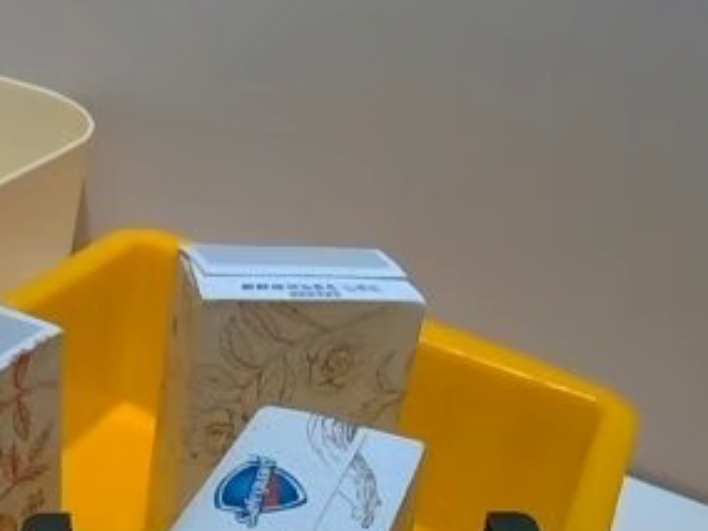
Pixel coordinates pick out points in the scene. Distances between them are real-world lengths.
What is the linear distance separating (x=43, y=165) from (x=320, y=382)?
16.3 centimetres

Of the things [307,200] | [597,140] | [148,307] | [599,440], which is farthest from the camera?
[307,200]

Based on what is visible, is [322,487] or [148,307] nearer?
[322,487]

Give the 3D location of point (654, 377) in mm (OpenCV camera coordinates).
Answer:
(113, 43, 389)

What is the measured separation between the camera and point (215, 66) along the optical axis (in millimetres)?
407

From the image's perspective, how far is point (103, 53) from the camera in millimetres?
423

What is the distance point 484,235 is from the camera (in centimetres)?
39.2

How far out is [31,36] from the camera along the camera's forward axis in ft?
1.417

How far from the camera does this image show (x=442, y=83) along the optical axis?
0.379 meters

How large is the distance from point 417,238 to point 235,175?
0.272 feet

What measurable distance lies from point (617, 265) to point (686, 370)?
4.8cm

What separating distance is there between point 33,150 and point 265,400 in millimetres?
237

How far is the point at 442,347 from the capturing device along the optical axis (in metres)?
0.310

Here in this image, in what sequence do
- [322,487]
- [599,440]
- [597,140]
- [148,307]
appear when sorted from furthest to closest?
[597,140], [148,307], [599,440], [322,487]

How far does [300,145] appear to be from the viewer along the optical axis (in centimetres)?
40.6

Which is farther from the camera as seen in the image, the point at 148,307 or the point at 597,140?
the point at 597,140

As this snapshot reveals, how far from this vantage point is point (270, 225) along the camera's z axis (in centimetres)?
42.4

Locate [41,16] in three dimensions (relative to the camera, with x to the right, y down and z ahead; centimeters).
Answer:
(-13.8, -11.0, 42.7)

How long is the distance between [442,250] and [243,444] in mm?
227

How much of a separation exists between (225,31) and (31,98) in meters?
0.099

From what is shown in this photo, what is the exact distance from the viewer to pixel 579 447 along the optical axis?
11.59 inches

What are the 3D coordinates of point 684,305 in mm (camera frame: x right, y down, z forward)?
(119, 15, 376)

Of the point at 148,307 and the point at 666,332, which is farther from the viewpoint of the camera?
the point at 666,332
